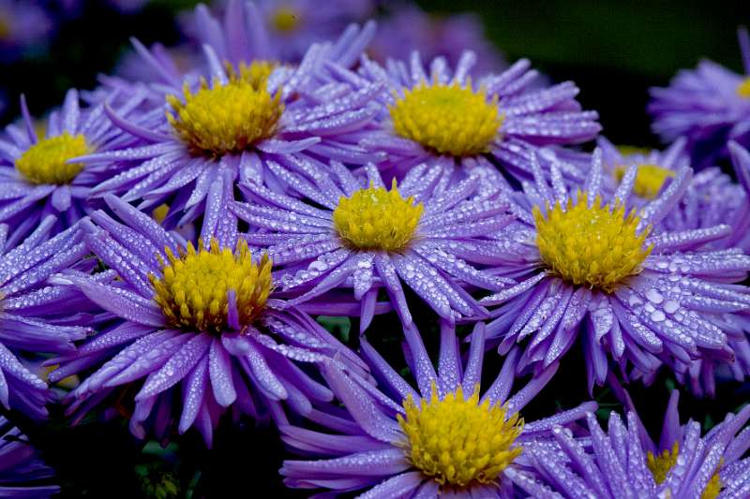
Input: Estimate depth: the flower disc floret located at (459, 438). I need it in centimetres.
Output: About 14.7 centimetres
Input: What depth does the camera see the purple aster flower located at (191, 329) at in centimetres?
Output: About 15.3 centimetres
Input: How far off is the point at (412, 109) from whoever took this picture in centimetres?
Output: About 19.0 centimetres
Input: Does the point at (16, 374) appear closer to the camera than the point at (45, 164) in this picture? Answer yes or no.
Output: Yes
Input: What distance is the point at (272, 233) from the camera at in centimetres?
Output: About 16.2 centimetres
